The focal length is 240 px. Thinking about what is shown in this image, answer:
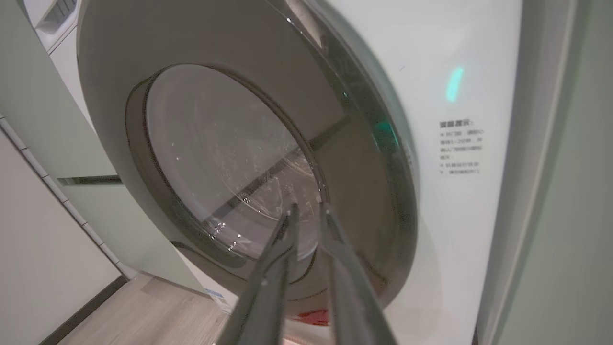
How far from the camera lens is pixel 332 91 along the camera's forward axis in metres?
0.180

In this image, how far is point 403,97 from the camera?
202 mm

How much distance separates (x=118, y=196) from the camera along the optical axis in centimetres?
63.9

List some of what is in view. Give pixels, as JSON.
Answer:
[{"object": "door glass", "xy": [230, 158]}]

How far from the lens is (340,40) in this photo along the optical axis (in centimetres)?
16.2

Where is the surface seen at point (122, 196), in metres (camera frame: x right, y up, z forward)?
(-0.508, -0.012, 0.632)

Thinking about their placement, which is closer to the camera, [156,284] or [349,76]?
[349,76]

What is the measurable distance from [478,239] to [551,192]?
77mm

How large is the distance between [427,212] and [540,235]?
11.2 centimetres

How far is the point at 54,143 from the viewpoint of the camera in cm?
61.0

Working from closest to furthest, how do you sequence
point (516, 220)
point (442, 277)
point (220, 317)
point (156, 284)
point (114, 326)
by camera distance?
point (516, 220)
point (442, 277)
point (220, 317)
point (114, 326)
point (156, 284)

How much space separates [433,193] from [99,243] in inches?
48.92

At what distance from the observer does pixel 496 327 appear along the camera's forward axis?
332mm

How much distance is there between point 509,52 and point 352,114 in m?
0.115

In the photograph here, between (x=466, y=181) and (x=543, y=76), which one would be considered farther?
(x=466, y=181)

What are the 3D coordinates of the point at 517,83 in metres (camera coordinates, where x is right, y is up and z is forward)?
(0.157, 0.081, 0.169)

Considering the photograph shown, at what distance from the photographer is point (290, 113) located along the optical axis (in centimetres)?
20.3

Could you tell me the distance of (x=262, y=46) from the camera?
0.606 ft
